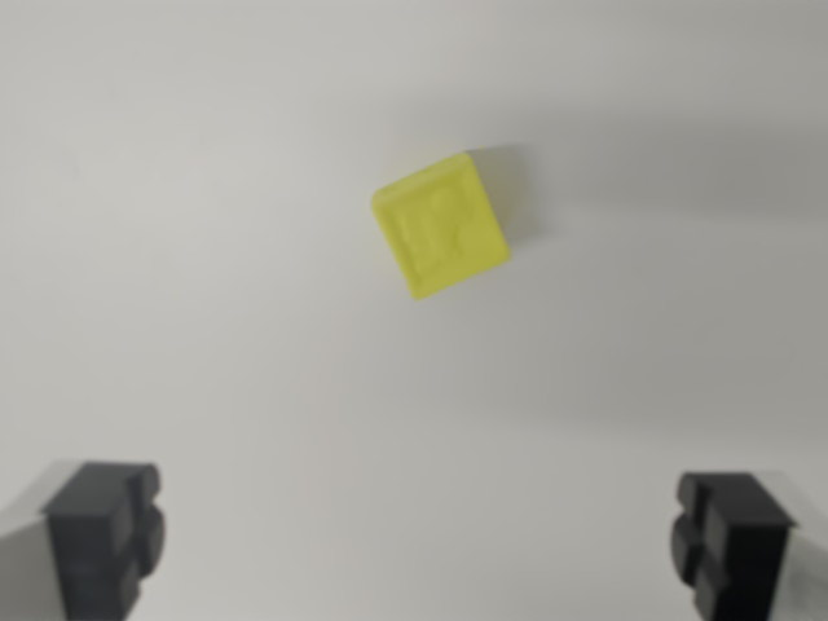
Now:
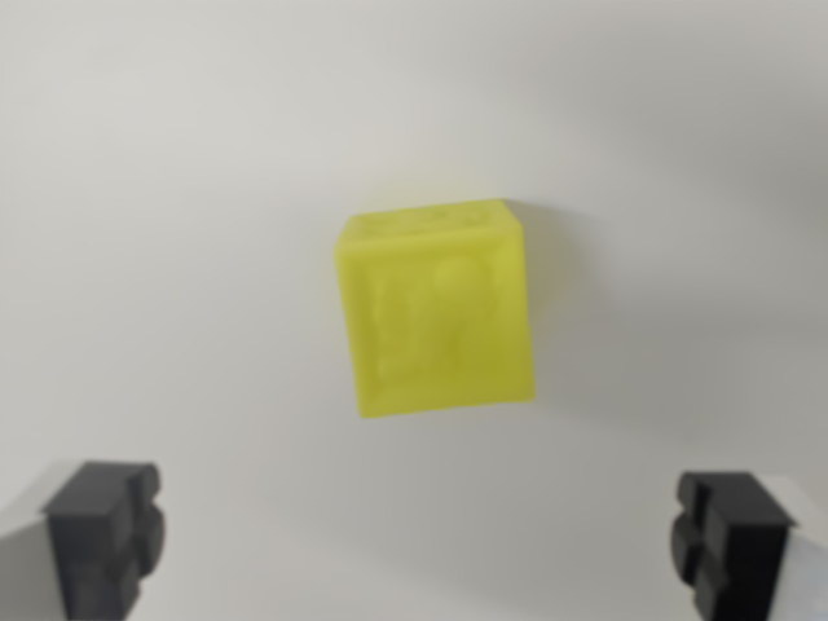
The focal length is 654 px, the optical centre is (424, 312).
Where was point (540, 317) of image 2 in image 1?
[514, 219]
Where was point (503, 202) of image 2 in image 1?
[465, 151]
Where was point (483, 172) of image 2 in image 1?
[449, 138]
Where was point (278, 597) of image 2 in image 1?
[402, 457]
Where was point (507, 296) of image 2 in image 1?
[477, 202]
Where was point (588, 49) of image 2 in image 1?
[489, 43]
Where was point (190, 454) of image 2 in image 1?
[320, 375]
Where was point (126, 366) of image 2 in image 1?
[266, 328]
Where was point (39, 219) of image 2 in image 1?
[192, 250]
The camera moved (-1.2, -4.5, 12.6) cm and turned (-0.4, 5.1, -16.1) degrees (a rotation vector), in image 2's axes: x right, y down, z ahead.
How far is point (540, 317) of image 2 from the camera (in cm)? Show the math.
In image 1: (514, 219)
Lens distortion: small
Without the rotation = (514, 219) rotated by (0.4, -5.1, 16.1) degrees = (479, 236)
Parallax in y = 236 - 317 = -81 px
Pixels from centre = 236 - 312 = -76 px
Depth = (focal length × move down - pixels from centre × move ahead) / parallax = (654 × (-4.5) - (-76) × 12.6) / (-81) = (-2943 - (-957.6)) / (-81) = -1985.4 / (-81) = 24.5 cm
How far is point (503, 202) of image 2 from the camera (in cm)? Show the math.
In image 1: (465, 151)
Lens distortion: small
Without the rotation = (465, 151) rotated by (0.4, -5.1, 16.1) degrees = (451, 156)
Parallax in x = 451 - 503 = -52 px
Pixels from centre = 451 - 424 = 27 px
Depth = (focal length × move right - pixels from centre × move ahead) / parallax = (654 × (-1.2) - 27 × 12.6) / (-52) = (-784.8 - 340.2) / (-52) = -1125 / (-52) = 21.6 cm
